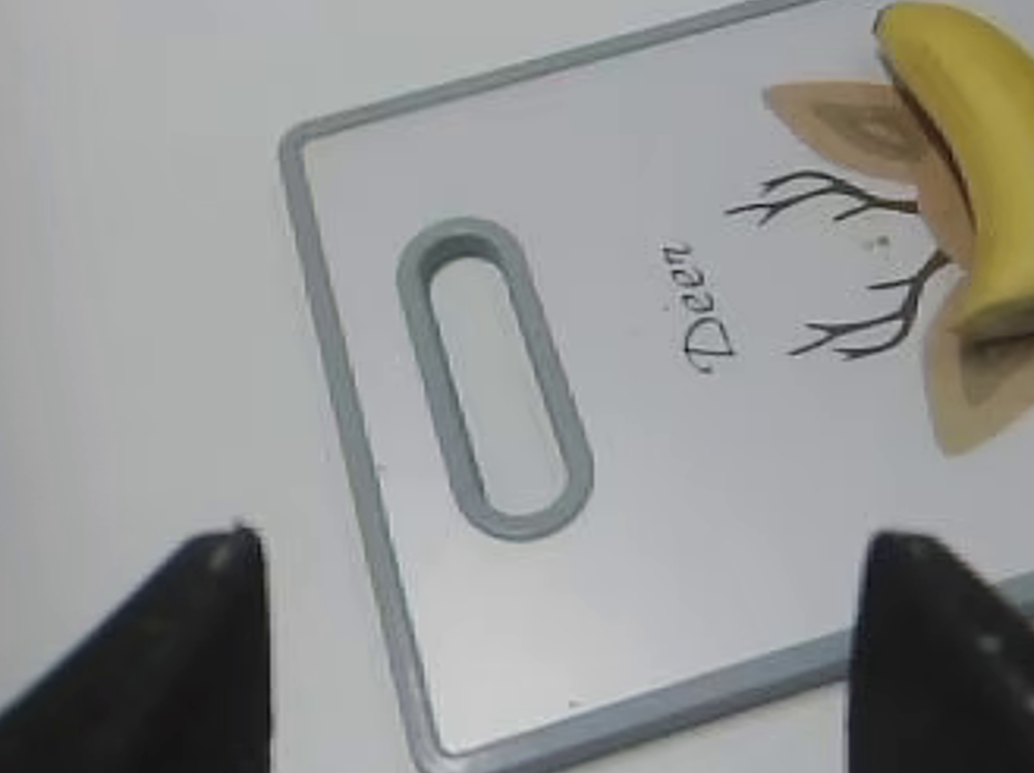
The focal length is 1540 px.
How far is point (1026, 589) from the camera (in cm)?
39.2
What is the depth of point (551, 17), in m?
0.522
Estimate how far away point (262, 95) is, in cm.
51.5
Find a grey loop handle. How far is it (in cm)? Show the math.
Pixel: (451, 240)
Endpoints: (428, 400), (556, 358)
Apparent span = √((556 − 428)² + (400 − 358)²) = 135 px
Physical span ≈ 3.8 cm
Distance from the camera = focal length × physical span / apparent span = 1540 × 3.8 / 135 = 43.3 cm
